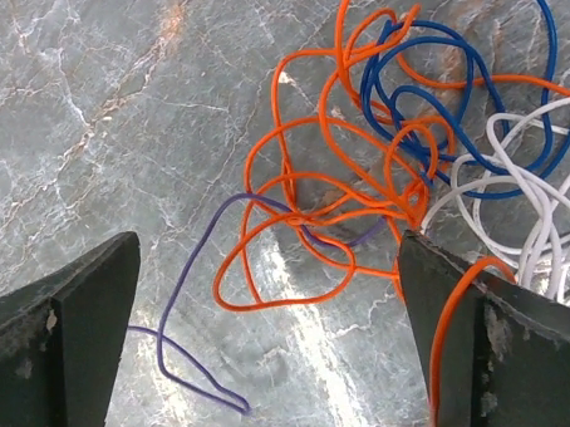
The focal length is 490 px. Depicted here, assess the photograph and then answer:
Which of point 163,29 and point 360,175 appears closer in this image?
point 360,175

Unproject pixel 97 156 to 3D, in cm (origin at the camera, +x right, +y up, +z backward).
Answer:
(-8.5, 2.6, -21.9)

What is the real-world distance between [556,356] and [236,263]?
14.2 centimetres

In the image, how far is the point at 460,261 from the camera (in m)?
0.119

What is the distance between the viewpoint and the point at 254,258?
0.197 m

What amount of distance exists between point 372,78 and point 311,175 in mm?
42

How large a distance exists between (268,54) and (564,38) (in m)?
0.100

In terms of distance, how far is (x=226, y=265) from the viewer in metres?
0.200

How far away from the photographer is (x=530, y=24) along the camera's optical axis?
15.4cm

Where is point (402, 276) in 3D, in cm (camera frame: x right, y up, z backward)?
(3.5, -1.9, -15.0)

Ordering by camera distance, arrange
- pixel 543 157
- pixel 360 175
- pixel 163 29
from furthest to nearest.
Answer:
pixel 163 29 → pixel 360 175 → pixel 543 157

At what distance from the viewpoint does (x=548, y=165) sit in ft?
0.518

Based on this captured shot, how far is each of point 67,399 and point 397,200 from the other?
0.385ft

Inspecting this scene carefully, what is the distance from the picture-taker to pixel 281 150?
0.187 m

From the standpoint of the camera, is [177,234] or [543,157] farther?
[177,234]

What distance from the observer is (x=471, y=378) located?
0.332 feet

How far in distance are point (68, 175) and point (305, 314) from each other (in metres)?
0.128

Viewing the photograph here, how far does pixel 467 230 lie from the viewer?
0.169m

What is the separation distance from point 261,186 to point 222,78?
1.82 inches

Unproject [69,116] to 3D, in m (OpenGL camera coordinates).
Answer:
(-0.100, 0.045, -0.222)

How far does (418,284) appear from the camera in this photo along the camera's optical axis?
13.5cm

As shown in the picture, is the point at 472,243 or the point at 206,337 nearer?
the point at 472,243

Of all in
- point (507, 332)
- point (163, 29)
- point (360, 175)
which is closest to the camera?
point (507, 332)
